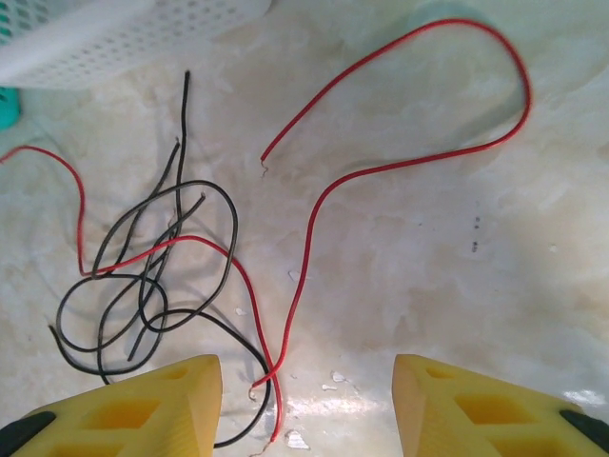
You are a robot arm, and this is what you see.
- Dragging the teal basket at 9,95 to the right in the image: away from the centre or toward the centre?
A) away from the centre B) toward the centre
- B) toward the centre
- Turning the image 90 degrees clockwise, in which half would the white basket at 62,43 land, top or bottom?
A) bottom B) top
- B) top
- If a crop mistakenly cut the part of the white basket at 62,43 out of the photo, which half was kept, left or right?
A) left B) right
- B) right
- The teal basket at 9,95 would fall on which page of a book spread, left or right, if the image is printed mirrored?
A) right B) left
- A) right
